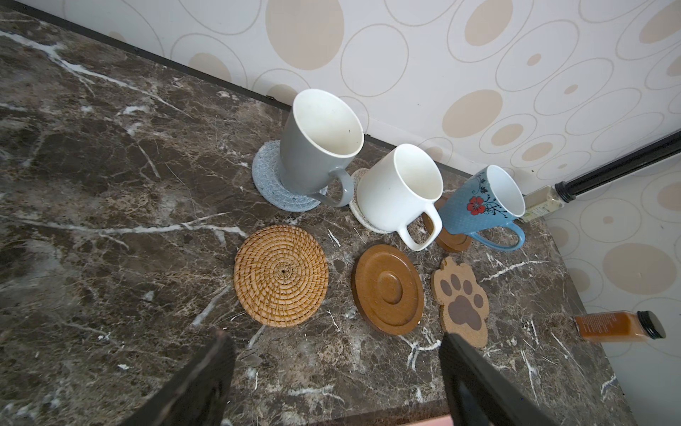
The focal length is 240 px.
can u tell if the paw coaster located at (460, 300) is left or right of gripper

right

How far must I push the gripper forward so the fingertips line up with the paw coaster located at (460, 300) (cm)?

20.8 centimetres

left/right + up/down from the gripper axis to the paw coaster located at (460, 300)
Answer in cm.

19.2 centimetres to the right, then 18.8 centimetres down

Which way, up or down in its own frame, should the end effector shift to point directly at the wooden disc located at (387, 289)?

down

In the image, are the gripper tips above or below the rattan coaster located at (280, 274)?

below

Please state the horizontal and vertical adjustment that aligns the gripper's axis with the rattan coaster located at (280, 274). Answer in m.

0.060 metres to the left, then 0.087 metres down

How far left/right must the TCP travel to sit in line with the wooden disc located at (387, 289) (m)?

0.069 metres to the right

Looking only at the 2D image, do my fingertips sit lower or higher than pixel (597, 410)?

higher

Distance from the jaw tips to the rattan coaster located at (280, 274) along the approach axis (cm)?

14.7 centimetres

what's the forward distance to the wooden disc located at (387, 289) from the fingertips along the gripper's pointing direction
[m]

0.179 metres

